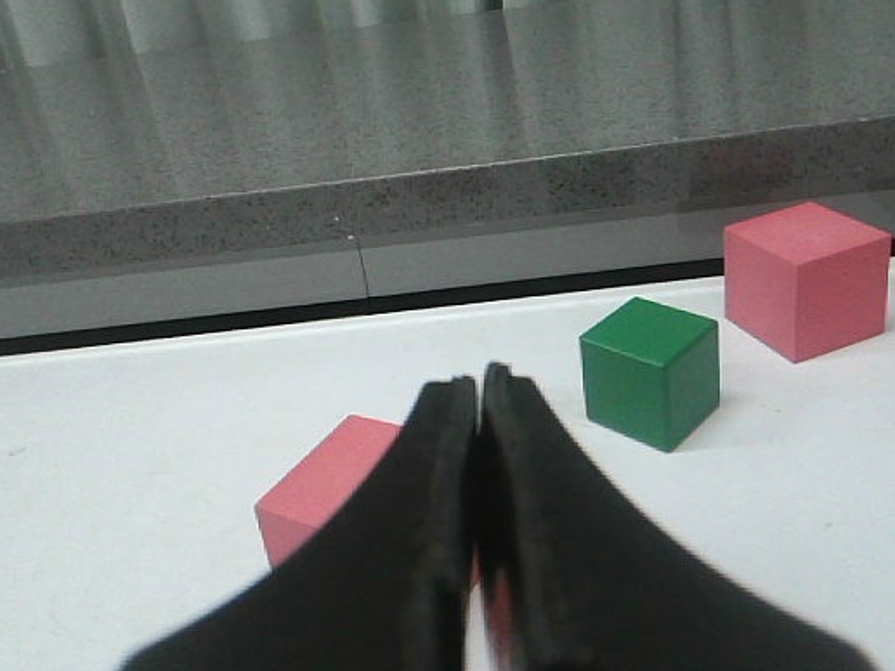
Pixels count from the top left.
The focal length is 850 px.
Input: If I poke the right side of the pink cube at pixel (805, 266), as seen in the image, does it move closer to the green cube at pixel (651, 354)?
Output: Yes
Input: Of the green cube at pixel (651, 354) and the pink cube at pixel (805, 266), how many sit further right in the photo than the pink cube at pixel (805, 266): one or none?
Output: None
